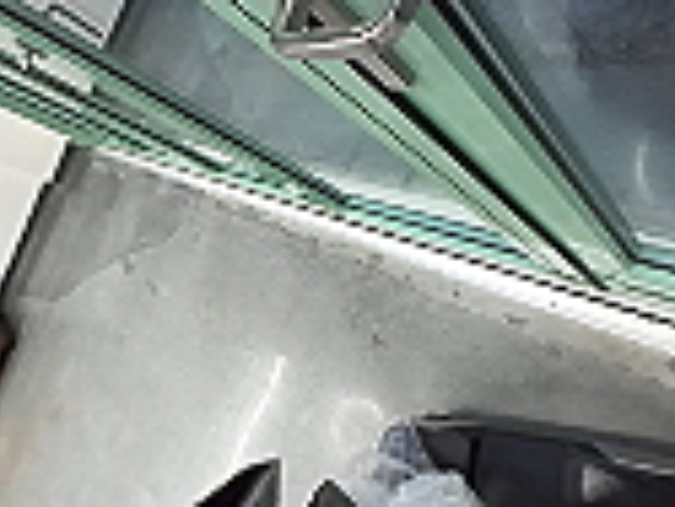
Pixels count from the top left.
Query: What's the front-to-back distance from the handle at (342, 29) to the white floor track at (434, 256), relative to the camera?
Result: By about 119cm.
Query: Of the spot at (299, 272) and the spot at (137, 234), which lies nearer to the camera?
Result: The spot at (299, 272), I think.
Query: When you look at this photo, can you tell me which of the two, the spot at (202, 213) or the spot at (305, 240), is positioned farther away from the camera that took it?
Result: It would be the spot at (202, 213).
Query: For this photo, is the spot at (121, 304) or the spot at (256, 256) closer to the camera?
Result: The spot at (256, 256).
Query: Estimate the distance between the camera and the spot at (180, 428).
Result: The spot at (180, 428) sits about 213cm away.
